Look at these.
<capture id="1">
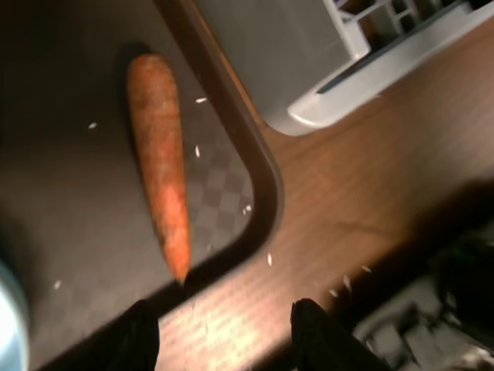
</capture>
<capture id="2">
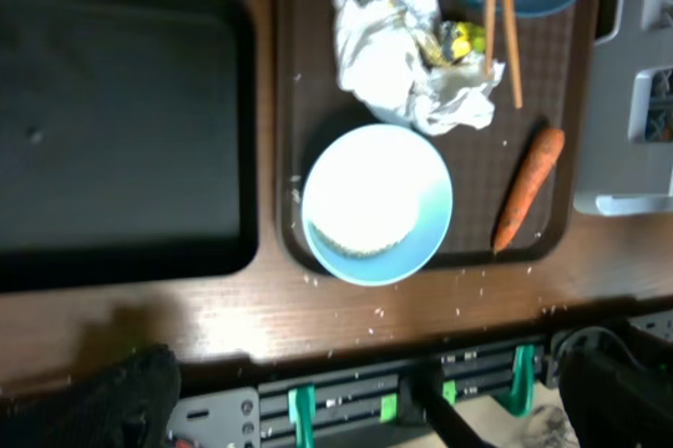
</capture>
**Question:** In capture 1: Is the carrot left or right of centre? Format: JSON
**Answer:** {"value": "left"}

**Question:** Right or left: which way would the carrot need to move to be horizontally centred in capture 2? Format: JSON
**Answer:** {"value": "left"}

